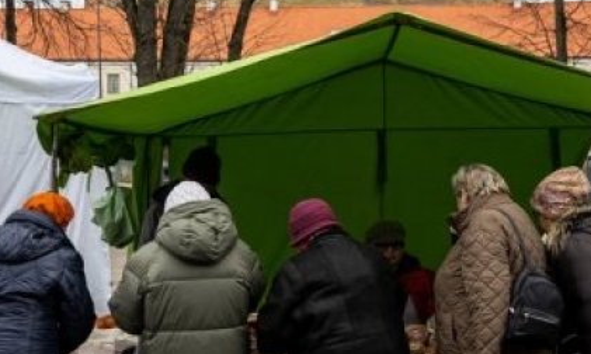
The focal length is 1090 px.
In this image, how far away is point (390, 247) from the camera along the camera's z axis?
19.7 feet

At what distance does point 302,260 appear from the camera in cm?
424

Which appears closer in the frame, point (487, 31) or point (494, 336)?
point (494, 336)

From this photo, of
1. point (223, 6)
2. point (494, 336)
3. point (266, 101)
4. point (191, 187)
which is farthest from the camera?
point (223, 6)

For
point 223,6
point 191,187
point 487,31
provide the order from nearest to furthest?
point 191,187 → point 223,6 → point 487,31

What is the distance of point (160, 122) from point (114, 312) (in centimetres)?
234

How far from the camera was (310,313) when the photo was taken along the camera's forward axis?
4.18 metres

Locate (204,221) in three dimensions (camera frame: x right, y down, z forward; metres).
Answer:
(-0.36, 0.18, 4.36)

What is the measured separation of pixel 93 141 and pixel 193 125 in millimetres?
1374

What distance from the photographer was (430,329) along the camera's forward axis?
5.55 m

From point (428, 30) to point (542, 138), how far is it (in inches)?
129

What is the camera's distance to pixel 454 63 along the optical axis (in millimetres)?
5935

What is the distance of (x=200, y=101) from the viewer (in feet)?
19.7

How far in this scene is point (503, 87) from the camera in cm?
635

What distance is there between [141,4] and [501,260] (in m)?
9.13

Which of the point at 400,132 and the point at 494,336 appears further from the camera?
the point at 400,132

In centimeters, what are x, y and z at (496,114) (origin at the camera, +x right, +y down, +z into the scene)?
(137, -43, 737)

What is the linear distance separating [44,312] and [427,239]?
13.3 ft

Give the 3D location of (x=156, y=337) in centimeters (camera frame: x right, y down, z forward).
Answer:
(-55, 64, 433)

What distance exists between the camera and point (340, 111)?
299 inches

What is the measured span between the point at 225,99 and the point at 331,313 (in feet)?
7.43

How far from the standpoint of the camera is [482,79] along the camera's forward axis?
6.23m
